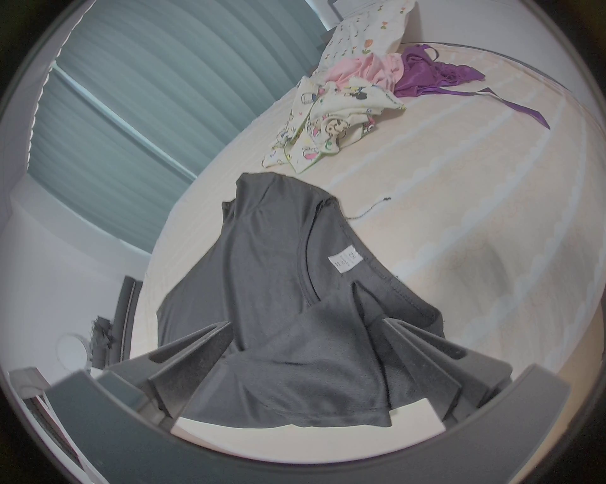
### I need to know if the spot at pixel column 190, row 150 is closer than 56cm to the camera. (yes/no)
no

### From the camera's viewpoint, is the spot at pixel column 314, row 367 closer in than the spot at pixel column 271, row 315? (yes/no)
yes

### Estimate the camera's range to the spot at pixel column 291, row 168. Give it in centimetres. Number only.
31.5

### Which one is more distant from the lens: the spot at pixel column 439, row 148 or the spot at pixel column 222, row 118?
spot at pixel column 222, row 118

